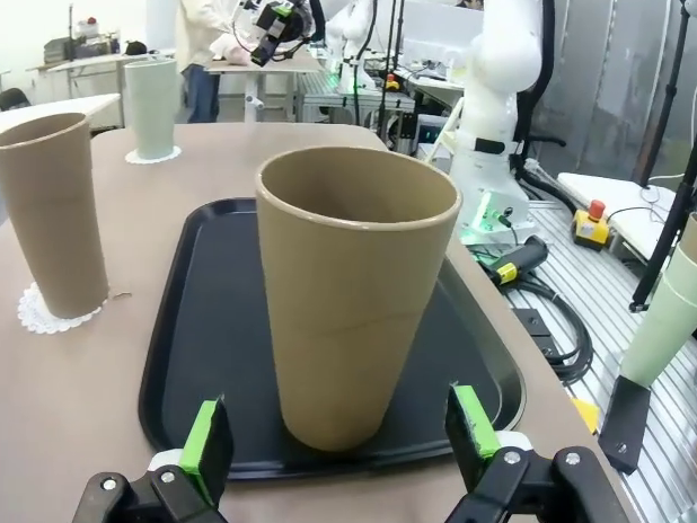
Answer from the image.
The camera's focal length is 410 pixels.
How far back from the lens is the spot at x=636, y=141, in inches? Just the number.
90.2

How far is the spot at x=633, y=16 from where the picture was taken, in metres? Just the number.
2.021

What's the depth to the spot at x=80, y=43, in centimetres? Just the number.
284.0

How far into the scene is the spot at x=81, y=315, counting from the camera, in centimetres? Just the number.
29.4

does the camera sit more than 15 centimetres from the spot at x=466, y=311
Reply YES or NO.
YES

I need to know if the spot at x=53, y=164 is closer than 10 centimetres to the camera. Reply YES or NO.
NO

